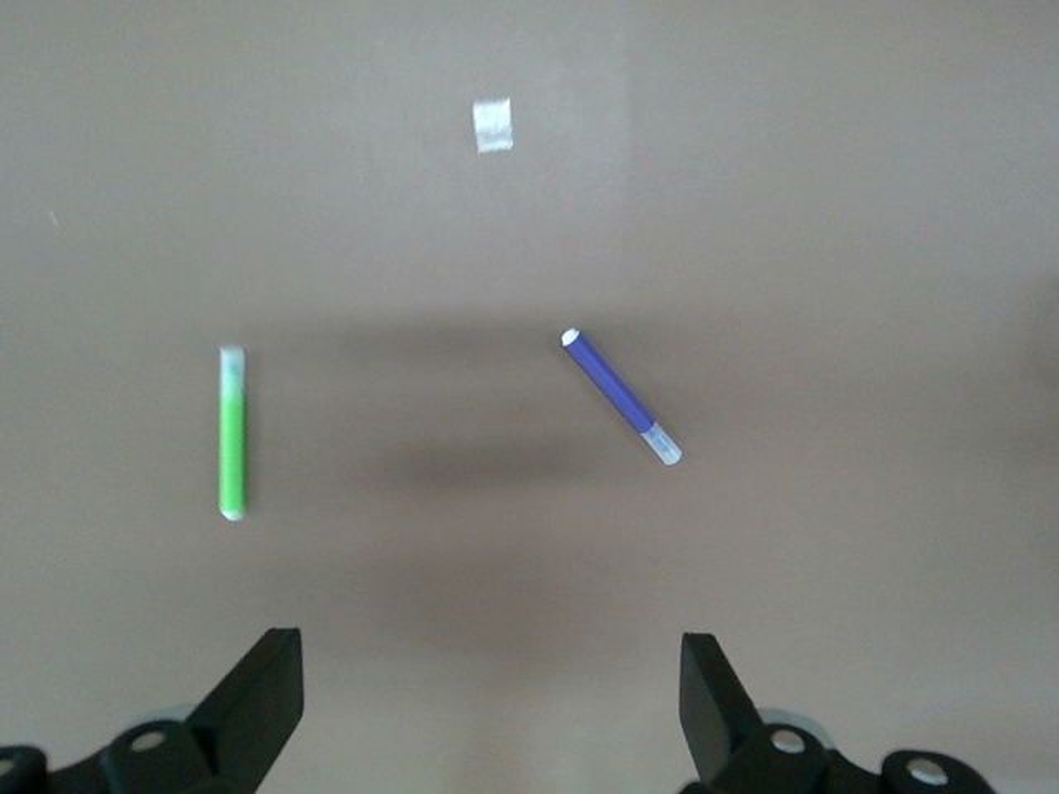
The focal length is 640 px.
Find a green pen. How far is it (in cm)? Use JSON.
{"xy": [234, 359], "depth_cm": 46.4}
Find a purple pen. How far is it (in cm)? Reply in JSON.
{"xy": [575, 343], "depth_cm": 46.7}
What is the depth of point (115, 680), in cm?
53.9
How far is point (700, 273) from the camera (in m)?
0.464
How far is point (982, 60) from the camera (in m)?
0.431
